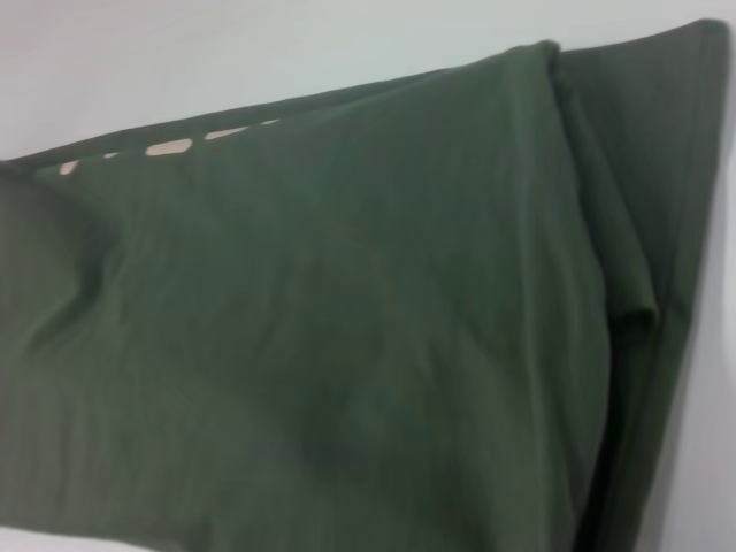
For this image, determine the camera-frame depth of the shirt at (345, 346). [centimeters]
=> 30.8 cm from the camera.
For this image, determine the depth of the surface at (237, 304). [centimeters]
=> 34.8 cm from the camera.
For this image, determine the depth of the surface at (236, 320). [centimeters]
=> 34.2 cm from the camera.
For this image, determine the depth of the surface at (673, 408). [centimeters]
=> 24.1 cm from the camera.
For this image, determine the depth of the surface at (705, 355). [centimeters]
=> 24.2 cm from the camera.
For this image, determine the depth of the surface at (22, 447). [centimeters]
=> 38.1 cm from the camera.
